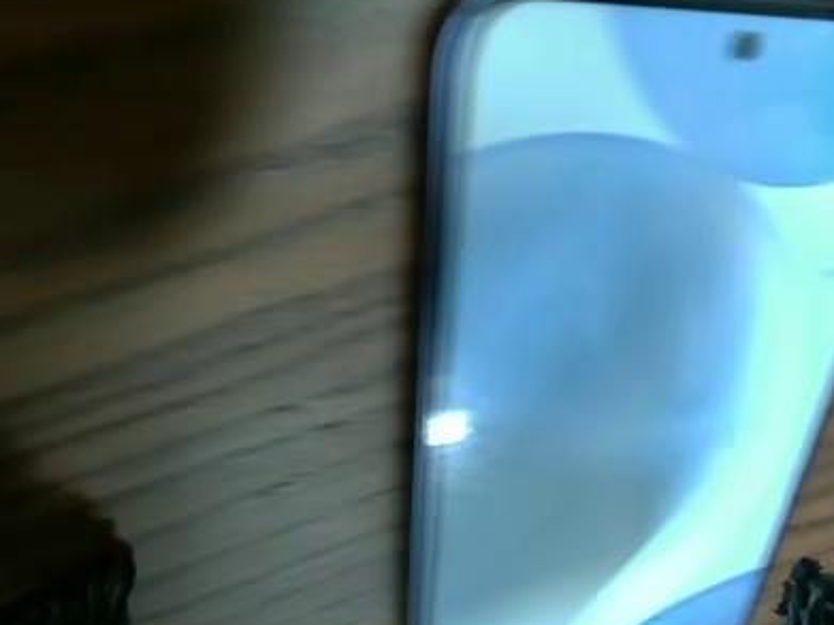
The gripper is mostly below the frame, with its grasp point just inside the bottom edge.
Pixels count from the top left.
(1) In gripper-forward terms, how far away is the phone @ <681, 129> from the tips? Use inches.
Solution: 0.7 in.
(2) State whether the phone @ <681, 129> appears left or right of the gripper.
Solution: Right.
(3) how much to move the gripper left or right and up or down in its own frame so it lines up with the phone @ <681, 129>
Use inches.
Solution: Right: 1.1 in / up: 2.4 in.
